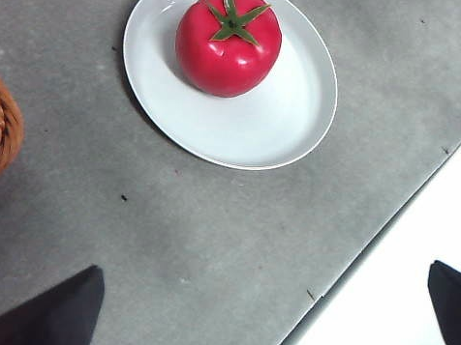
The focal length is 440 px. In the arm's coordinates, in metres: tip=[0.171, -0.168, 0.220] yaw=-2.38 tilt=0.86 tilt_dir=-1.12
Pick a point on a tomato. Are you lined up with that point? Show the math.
Tomato: pixel (229, 36)
Where the gripper would land if lowered straight down: (169, 337)
Error right in the picture ≈ 0.015 m
Error up in the picture ≈ 0.201 m
Picture right, in the arm's axes = (cos(yaw), sin(yaw)) = (cos(-2.38), sin(-2.38)) = (-0.724, -0.690)
Picture up, in the arm's axes = (-sin(yaw), cos(yaw)) = (0.690, -0.724)
Move = error right × picture right + error up × picture up = 0.015 × (-0.724, -0.690) + 0.201 × (0.690, -0.724) = (0.128, -0.156) m
New position = tip + move = (0.171, -0.168) + (0.128, -0.156) = (0.299, -0.324) m
Length of the move = √(0.128² + (-0.156)²) = 0.202 m
Lined up (within 0.02 m)? 0.202 ≥ 0.02, so no
